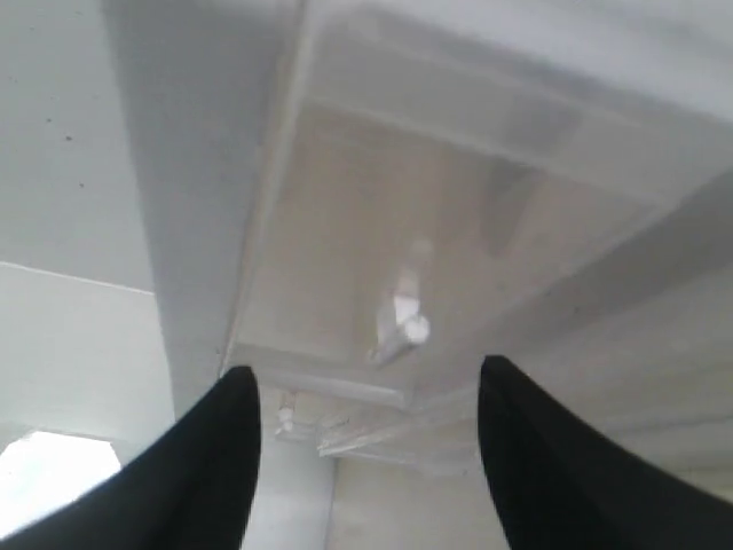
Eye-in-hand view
Operator: So how far away from us is the surface at (x=644, y=324) in this picture, in cm?
Robot: It's about 15.8 centimeters away.
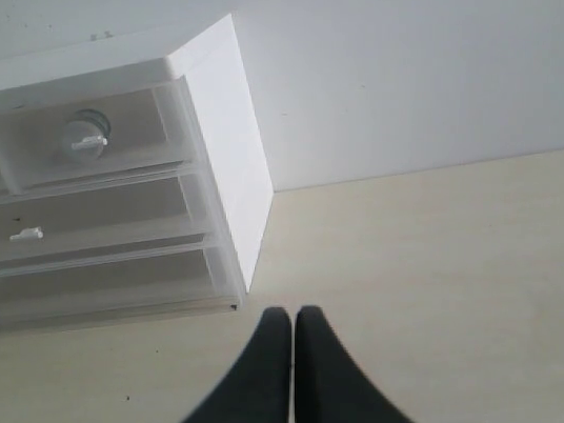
Operator: So how far away from us is the surface at (x=288, y=134) in this picture, in cm?
Robot: It's about 67.7 centimeters away.
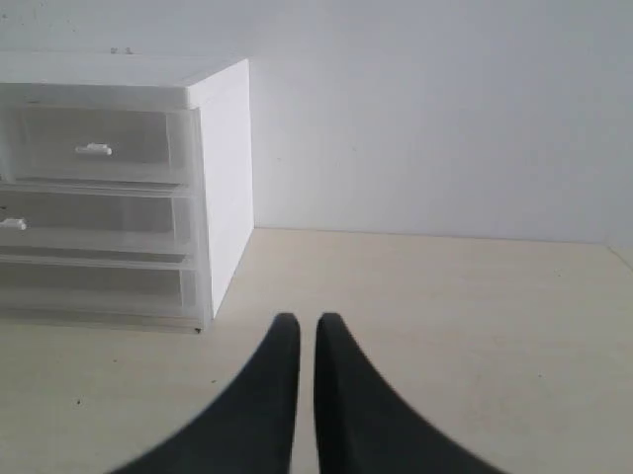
Operator: So how far away from us is the surface at (x=397, y=235) in this picture, in cm?
Robot: It's about 69.8 centimeters away.
